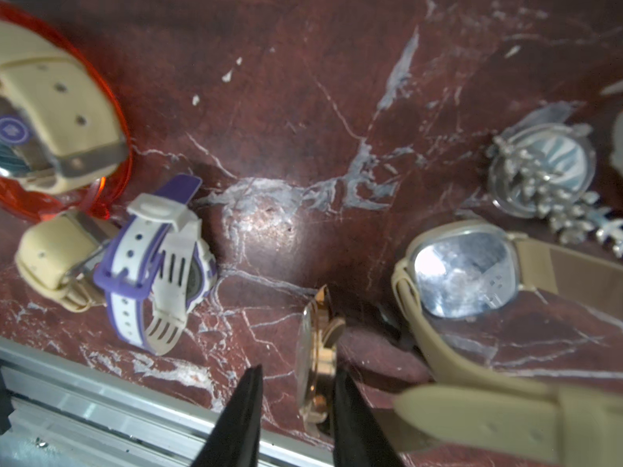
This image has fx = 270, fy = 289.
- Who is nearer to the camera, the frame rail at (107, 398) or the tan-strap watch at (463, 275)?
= tan-strap watch
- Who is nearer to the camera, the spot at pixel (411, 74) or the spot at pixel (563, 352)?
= spot at pixel (411, 74)
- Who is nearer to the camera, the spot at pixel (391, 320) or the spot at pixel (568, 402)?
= spot at pixel (568, 402)
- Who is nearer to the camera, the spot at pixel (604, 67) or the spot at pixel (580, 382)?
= spot at pixel (604, 67)
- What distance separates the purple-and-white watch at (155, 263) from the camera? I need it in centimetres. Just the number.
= 8
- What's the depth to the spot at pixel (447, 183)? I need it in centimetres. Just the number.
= 9
